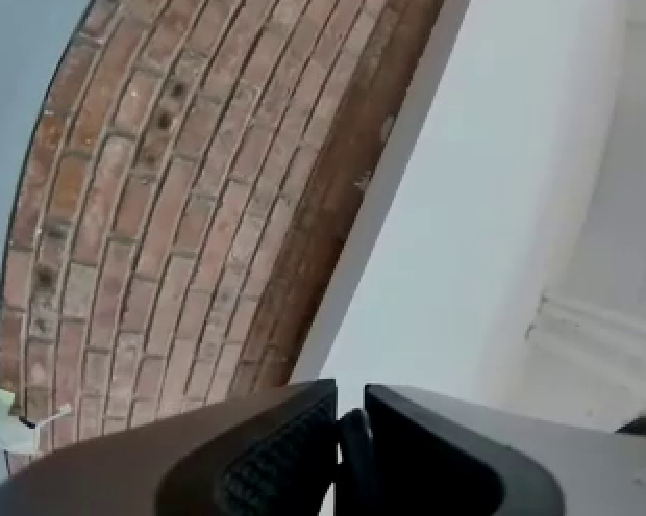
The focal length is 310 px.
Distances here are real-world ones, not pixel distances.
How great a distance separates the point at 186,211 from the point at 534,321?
69.02 inches

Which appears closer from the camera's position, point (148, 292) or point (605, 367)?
point (148, 292)

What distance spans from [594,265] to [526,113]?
110.8cm

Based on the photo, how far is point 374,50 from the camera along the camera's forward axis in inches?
26.10

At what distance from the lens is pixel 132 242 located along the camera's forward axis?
1.807 feet

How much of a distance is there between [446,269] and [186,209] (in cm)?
67.9

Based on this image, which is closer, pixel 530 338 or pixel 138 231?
pixel 138 231

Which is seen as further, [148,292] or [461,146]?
[461,146]

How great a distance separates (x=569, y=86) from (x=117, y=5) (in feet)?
4.895

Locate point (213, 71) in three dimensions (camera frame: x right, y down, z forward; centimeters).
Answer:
(-20.8, -34.2, 51.5)

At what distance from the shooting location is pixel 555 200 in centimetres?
113.4

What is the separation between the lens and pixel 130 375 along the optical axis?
629 mm

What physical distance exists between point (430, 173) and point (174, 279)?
61.1 centimetres

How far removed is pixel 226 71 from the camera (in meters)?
0.528

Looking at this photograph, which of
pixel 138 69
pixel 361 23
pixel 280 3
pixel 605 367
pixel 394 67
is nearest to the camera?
pixel 138 69

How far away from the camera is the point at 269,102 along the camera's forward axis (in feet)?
1.945

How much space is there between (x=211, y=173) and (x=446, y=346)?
2.901 feet

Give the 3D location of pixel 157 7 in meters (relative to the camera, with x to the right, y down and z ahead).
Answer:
(-0.297, -0.428, 0.421)

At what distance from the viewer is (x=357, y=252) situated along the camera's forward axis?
28.46 inches

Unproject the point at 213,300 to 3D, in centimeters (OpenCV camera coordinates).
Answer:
(-24.1, 9.5, 68.1)

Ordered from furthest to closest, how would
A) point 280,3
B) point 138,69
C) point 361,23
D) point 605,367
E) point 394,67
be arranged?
point 605,367 → point 394,67 → point 361,23 → point 280,3 → point 138,69

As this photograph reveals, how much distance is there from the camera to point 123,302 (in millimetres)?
578

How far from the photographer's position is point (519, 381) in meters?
1.683
